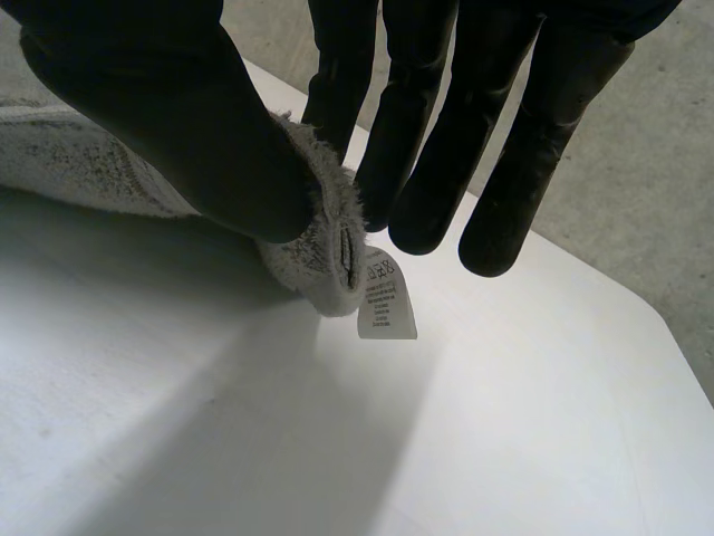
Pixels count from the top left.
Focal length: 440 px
The camera's distance to the spot at pixel (633,181) comes out to 57.8 centimeters.
The z-distance from the camera to the spot at pixel (460,434) is 22.9 centimeters.
Comparing how far the spot at pixel (93,453) and the spot at pixel (497,414) are from the camera, the farther is the spot at pixel (497,414).
Along the camera's viewing axis, the spot at pixel (695,35) is 50.4 centimeters out.
Going straight from the spot at pixel (444,175) to the spot at pixel (695,35) covers 57.5 centimeters.
In this photo, of the spot at pixel (444,175) and the spot at pixel (632,115), the one closer to the camera is the spot at pixel (444,175).
